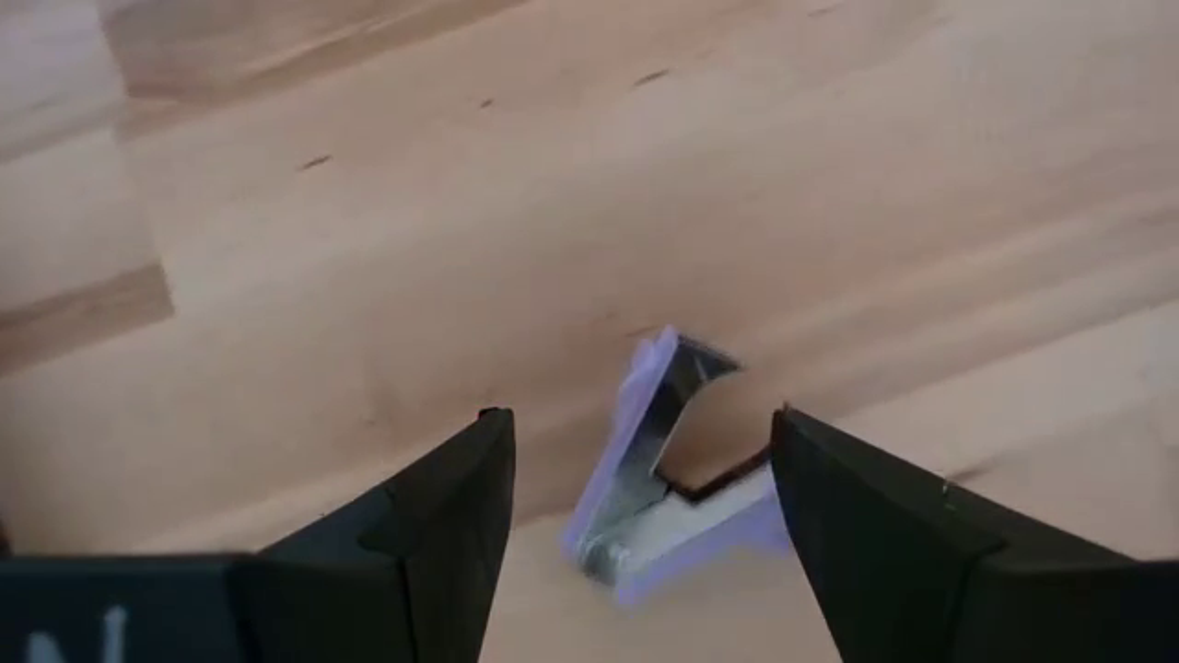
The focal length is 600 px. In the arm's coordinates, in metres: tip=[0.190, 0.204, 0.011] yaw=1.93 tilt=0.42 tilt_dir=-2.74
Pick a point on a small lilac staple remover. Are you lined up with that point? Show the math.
Small lilac staple remover: at (636, 483)
Going straight down, the gripper lands at: (643, 432)
Offset right in the picture ≈ -0.002 m
Offset up in the picture ≈ -0.011 m
Picture right, in the arm's axes = (cos(yaw), sin(yaw)) = (cos(1.93), sin(1.93)) = (-0.352, 0.936)
Picture up, in the arm's axes = (-sin(yaw), cos(yaw)) = (-0.936, -0.352)
Move = offset right × picture right + offset up × picture up = -0.002 × (-0.352, 0.936) + (-0.011) × (-0.936, -0.352) = (0.011, 0.002) m
New position = tip + move = (0.190, 0.204) + (0.011, 0.002) = (0.201, 0.206) m
Length of the move = √(0.011² + 0.002²) = 0.011 m
Lined up (within 0.02 m)? 0.011 < 0.02, so yes
